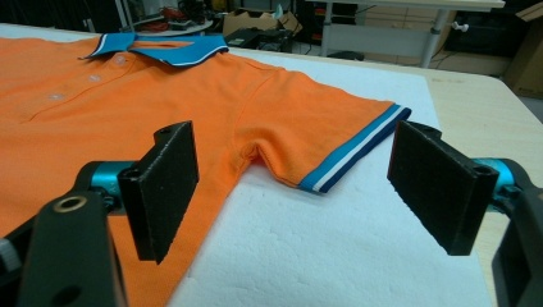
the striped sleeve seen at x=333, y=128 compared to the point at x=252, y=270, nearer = the point at x=252, y=270
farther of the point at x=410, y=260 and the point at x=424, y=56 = the point at x=424, y=56
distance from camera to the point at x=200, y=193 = 17.3 cm
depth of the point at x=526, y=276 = 6.0 cm
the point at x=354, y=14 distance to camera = 224.6 cm
